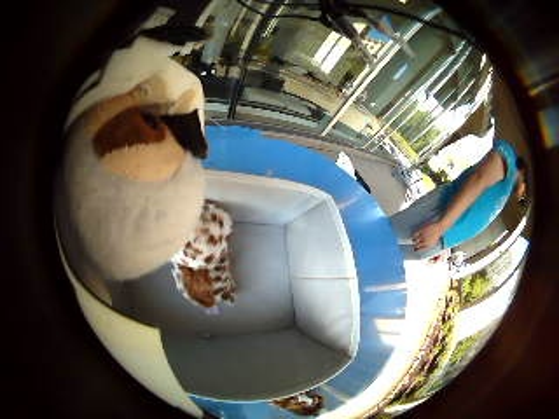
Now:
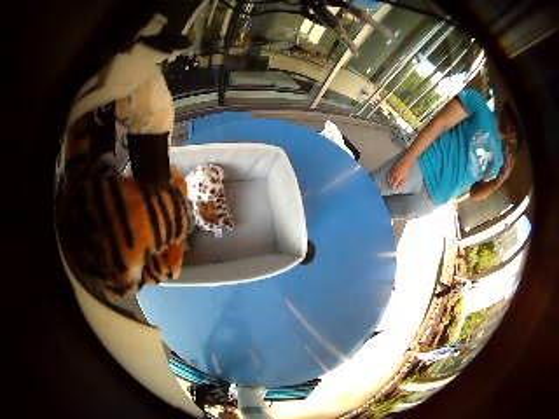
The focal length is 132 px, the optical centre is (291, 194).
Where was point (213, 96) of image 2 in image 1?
[225, 108]
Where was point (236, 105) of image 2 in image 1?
[248, 121]
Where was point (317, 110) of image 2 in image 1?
[325, 139]
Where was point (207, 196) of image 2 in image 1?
[198, 264]
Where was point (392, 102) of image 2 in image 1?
[394, 137]
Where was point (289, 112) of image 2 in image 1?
[298, 138]
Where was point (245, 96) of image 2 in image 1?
[257, 114]
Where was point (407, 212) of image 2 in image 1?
[418, 256]
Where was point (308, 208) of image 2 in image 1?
hidden
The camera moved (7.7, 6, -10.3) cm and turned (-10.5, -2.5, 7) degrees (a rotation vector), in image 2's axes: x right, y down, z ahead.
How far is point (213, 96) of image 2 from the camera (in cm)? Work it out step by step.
In image 1: (225, 108)
Lens distortion: too large to triangulate
Depth by eye ≈ 105.0 cm
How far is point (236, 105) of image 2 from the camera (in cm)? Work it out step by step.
In image 1: (248, 121)
Lens distortion: too large to triangulate
Depth by eye ≈ 108.9 cm
